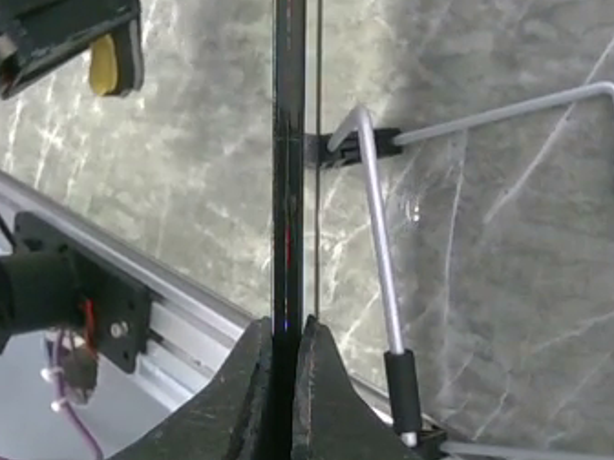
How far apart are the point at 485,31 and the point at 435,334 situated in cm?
14.3

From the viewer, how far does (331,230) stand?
15.33 inches

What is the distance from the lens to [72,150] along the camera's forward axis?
574 millimetres

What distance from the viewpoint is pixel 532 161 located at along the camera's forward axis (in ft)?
1.003

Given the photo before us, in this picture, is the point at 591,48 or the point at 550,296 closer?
the point at 591,48

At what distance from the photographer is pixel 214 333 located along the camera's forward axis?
18.38 inches

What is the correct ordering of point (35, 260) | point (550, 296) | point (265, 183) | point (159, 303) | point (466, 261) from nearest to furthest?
point (550, 296)
point (466, 261)
point (265, 183)
point (159, 303)
point (35, 260)

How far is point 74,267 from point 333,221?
26.5 cm

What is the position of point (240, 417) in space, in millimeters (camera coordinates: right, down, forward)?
(-9, 24, 92)

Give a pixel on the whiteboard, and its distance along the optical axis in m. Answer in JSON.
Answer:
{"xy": [293, 90], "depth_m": 0.127}

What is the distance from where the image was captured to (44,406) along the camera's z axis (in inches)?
25.66

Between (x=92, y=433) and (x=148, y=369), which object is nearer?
(x=148, y=369)

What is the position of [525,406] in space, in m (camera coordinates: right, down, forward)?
(0.098, 0.079, 0.318)

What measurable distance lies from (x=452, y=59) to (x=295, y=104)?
219mm

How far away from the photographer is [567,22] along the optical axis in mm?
291

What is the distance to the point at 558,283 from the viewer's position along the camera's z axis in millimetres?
302

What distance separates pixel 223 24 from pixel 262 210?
0.377 feet

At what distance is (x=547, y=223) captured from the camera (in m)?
0.303
